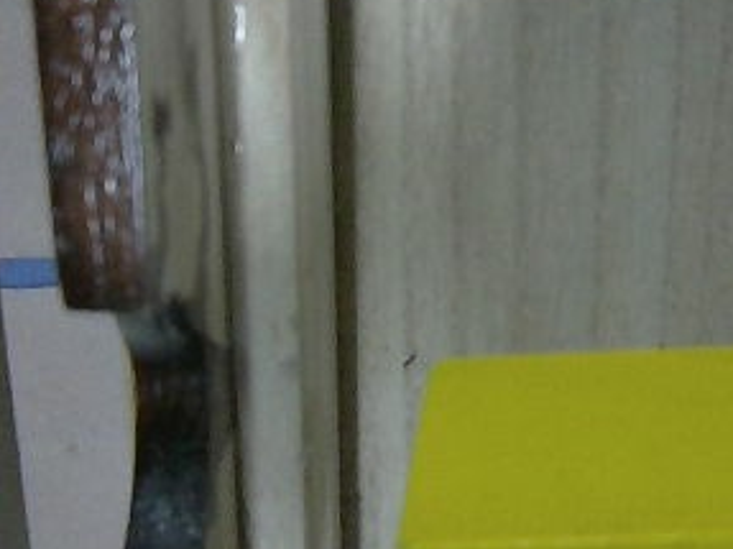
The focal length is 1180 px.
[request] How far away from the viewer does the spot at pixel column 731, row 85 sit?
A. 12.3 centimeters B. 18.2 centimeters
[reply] B.
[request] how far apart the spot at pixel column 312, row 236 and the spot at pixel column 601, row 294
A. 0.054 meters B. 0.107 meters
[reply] A.
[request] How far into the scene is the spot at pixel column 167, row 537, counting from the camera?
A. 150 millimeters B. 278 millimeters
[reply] A.
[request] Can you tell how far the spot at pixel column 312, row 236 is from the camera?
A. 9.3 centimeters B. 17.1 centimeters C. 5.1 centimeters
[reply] B.
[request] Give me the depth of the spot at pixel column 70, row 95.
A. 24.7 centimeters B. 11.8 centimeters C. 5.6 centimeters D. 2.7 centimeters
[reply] B.
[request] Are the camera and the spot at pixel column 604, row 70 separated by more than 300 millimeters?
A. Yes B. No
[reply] B.
